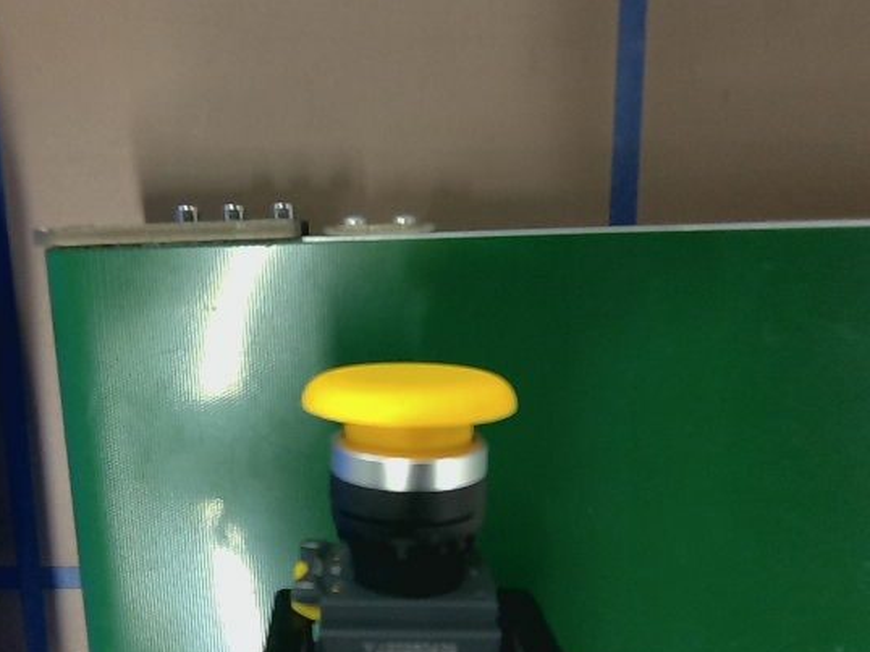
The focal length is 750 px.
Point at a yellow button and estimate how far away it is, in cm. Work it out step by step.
Pixel: (414, 410)
Edges: (306, 410), (515, 410)
Size in pixels = 515 − 306 = 209 px
True size ≈ 4.0 cm
Distance = focal length × true size / size in pixels = 750 × 4.0 / 209 = 14.4 cm
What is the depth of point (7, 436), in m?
0.306
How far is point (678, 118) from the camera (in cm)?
27.1
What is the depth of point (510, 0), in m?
0.266
